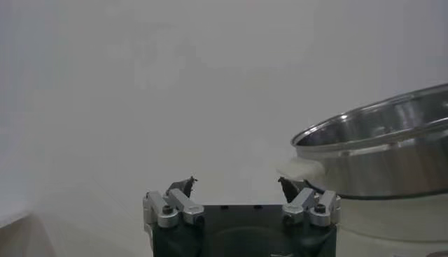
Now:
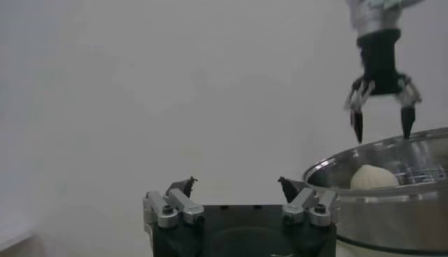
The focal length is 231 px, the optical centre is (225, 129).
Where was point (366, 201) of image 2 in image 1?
[350, 154]
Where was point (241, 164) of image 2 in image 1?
[232, 137]
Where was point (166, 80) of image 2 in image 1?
[153, 55]
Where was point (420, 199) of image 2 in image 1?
[399, 146]
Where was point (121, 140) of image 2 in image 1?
[111, 117]
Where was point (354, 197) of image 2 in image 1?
[339, 152]
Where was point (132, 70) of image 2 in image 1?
[118, 46]
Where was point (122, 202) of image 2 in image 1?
[117, 179]
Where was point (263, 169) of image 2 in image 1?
[255, 141]
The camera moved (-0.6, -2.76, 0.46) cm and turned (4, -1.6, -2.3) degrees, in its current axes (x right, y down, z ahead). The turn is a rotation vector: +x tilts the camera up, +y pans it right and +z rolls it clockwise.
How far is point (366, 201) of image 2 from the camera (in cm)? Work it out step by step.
Match in image 1: (350, 154)
Lens distortion: small
Corrected for the turn = (350, 154) rotated by (-4, 1.6, 2.3) degrees = (358, 176)
Shift in y = 176 - 201 = -25 px
Pixels from centre = 176 - 129 = 47 px
Depth = (focal length × move down - pixels from centre × move ahead) / shift = (231 × (-2.76) - 47 × 0.46) / (-25) = (-637.56 - 21.62) / (-25) = -659.18 / (-25) = 26.4 cm
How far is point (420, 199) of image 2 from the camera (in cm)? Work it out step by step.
Match in image 1: (399, 146)
Lens distortion: small
Corrected for the turn = (399, 146) rotated by (-4, 1.6, 2.3) degrees = (410, 170)
Shift in y = 170 - 199 = -29 px
Pixels from centre = 170 - 129 = 41 px
Depth = (focal length × move down - pixels from centre × move ahead) / shift = (231 × (-2.76) - 41 × 0.46) / (-29) = (-637.56 - 18.86) / (-29) = -656.42 / (-29) = 22.6 cm
